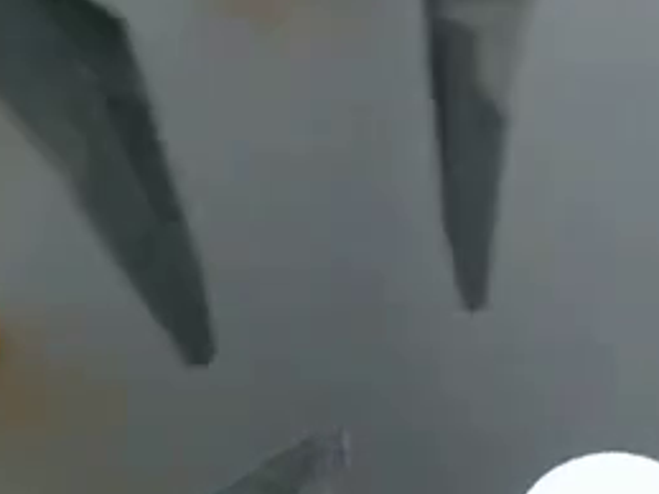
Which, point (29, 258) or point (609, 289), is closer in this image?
point (609, 289)

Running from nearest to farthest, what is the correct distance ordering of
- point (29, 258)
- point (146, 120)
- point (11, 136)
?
point (146, 120)
point (29, 258)
point (11, 136)

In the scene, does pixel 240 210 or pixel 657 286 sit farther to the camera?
pixel 240 210

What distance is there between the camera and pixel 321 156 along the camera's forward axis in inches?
12.56

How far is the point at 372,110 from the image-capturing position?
1.093ft

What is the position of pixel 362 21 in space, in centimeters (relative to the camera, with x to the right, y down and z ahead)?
(1.6, -9.7, 36.9)

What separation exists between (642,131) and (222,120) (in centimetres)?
16.4

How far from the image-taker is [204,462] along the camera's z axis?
0.24 metres

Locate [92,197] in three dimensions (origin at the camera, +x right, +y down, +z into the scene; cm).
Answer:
(-3.9, -0.8, 14.8)

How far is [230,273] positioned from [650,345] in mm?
142

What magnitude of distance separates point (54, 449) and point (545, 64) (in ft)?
0.78

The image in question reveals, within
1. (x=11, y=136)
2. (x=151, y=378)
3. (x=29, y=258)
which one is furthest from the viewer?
(x=11, y=136)

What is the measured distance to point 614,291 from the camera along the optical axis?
0.27 meters

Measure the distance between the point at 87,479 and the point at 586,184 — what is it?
19.5cm

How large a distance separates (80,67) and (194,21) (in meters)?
0.25

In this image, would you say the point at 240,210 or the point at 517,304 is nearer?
the point at 517,304

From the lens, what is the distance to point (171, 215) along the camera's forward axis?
15.6 cm

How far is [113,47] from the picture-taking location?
0.530 ft

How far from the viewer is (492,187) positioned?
146 millimetres

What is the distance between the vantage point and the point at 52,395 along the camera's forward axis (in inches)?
10.39

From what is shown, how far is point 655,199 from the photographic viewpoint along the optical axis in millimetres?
292

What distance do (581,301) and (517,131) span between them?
0.08m

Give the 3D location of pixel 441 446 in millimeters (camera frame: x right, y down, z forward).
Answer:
(33, 59, 239)
